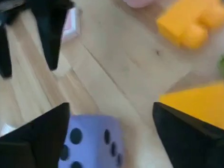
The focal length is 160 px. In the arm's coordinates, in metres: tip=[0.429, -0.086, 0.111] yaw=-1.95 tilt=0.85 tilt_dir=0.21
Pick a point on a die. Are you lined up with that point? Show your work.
Die: at (89, 141)
Spot straight below the gripper: (155, 121)
Error right in the picture: about -0.047 m
Error up in the picture: about -0.023 m
Picture right, in the arm's axes = (cos(yaw), sin(yaw)) = (cos(-1.95), sin(-1.95)) = (-0.370, -0.929)
Picture up, in the arm's axes = (-sin(yaw), cos(yaw)) = (0.929, -0.370)
Move = error right * picture right + error up * picture up = -0.047 * (-0.370, -0.929) + (-0.023) * (0.929, -0.370) = (-0.004, 0.052) m
Goal = tip + move = (0.429, -0.086) + (-0.004, 0.052) = (0.425, -0.034) m
Length of the move = sqrt((-0.004)^2 + 0.052^2) = 0.052 m
Lined up (within 0.02 m)? 0.052 >= 0.02, so no
